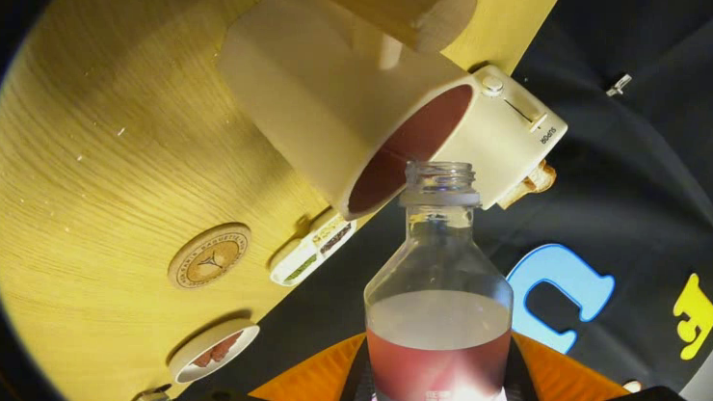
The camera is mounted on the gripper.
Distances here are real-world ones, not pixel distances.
As the crow flies, the spot at <259, 116> to the spot at <287, 84> is 25 millimetres.
From the look of it, the spot at <579, 234> is 707 millimetres from the camera.
The image puts the spot at <381, 219> at a depth of 744 millimetres.
The range offset of the spot at <496, 76> beyond the spot at <287, 84> is 276 millimetres.
As the crow flies, the spot at <496, 76> to the spot at <276, 164> is 341 millimetres.
Measured from the camera, the closer of the spot at <276, 164> and the spot at <259, 116> is the spot at <259, 116>.
The spot at <287, 47> appears at a camera distance of 115 millimetres.
Straight-line distance, the spot at <287, 47> to the spot at <579, 234>: 888 millimetres.
